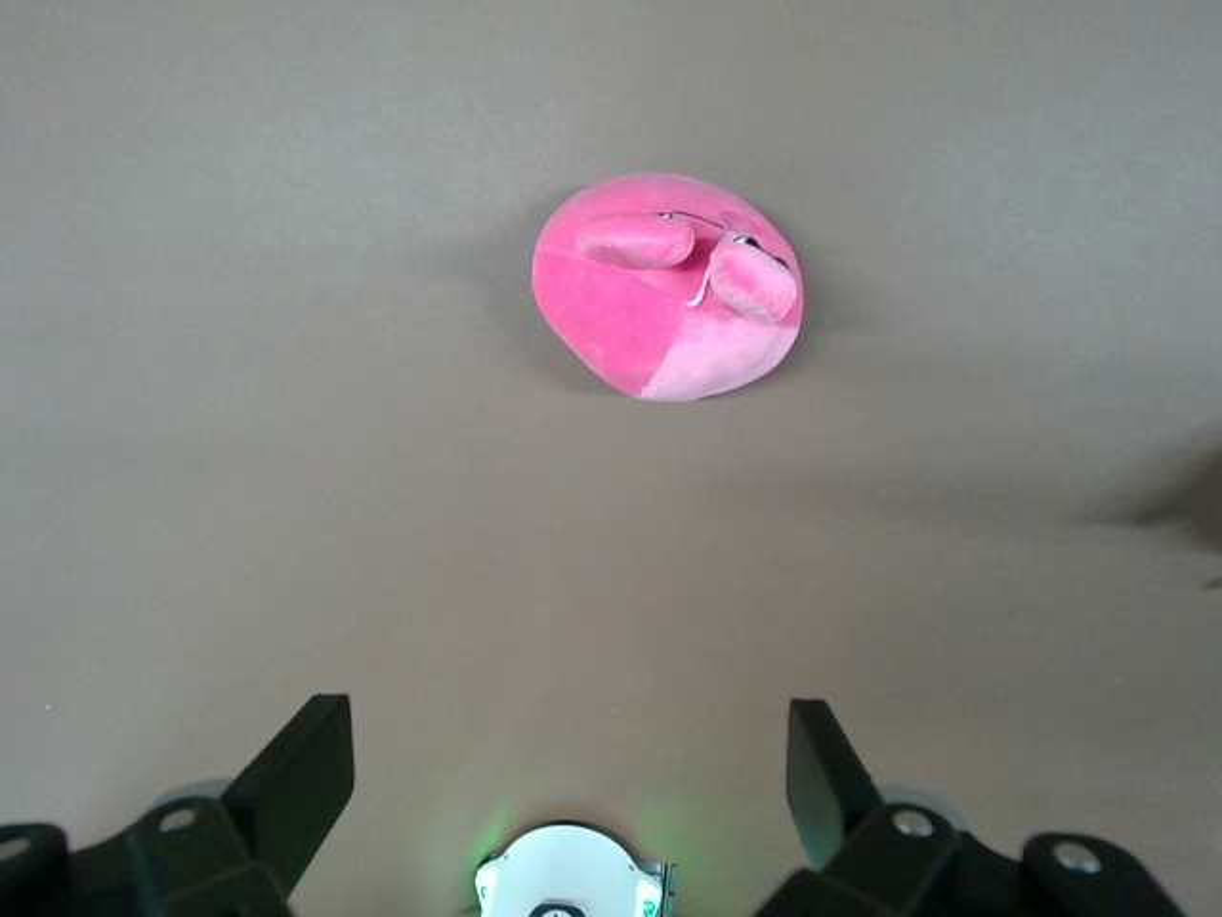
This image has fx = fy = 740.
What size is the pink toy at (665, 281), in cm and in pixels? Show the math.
Actual size ≈ 16.8 cm
Opposite edges: (578, 194), (759, 375)
Size in pixels = √((759 − 578)² + (375 − 194)²) = 256 px
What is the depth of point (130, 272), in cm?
60.9
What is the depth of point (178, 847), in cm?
9.8
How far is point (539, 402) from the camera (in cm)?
61.1
